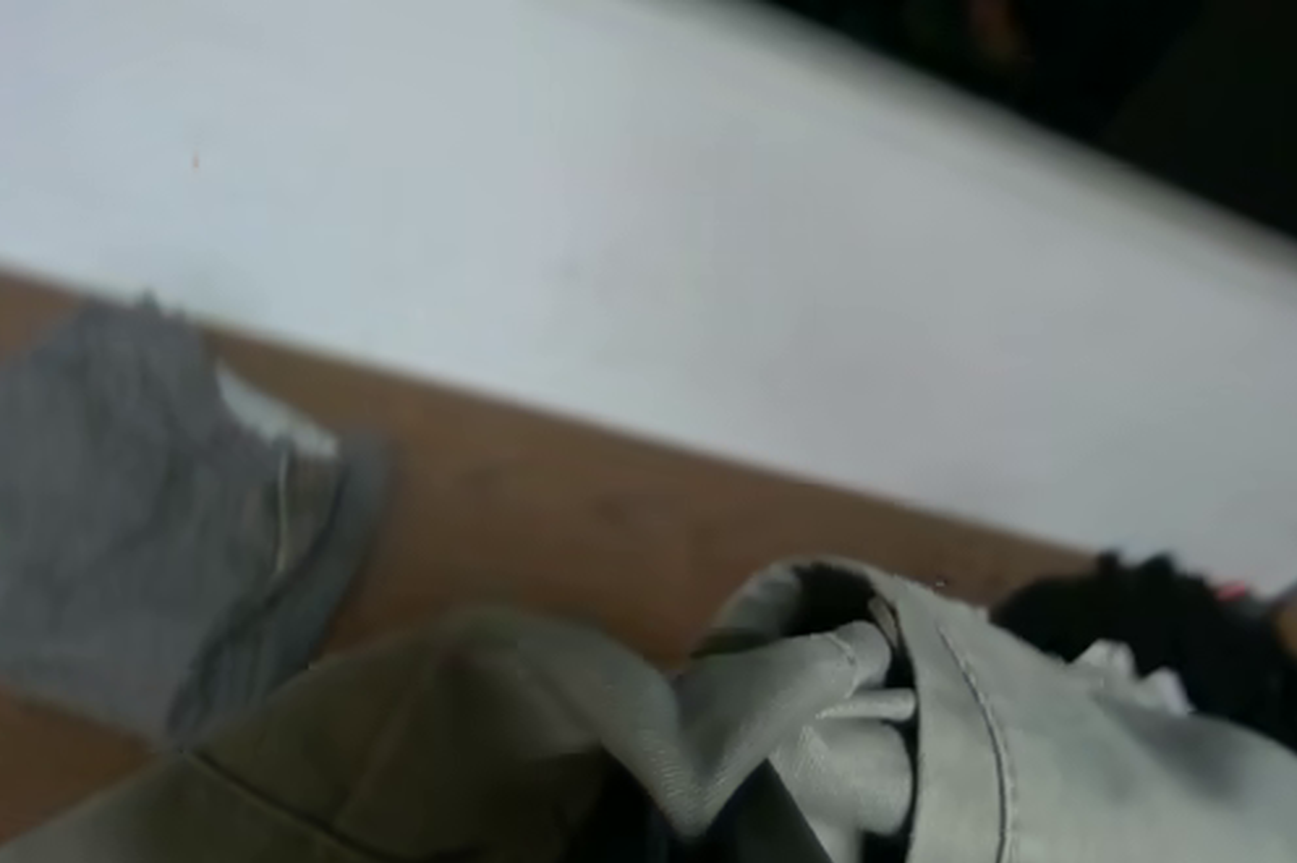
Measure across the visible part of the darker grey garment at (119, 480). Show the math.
True size ≈ 26.0 cm
Edges: (26, 691), (188, 325)
Size in the image = √((188 - 26)² + (691 - 325)²) = 400 px
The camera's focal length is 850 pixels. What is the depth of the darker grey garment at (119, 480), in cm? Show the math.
Depth = focal length · true size / size in the image = 850 · 26.0 / 400 = 55.2 cm
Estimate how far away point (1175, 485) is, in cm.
92.5
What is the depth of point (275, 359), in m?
0.713
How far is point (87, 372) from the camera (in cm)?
55.3
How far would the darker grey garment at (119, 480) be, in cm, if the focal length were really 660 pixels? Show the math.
Depth = focal length · true size / size in the image = 660 · 26.0 / 400 = 42.9 cm
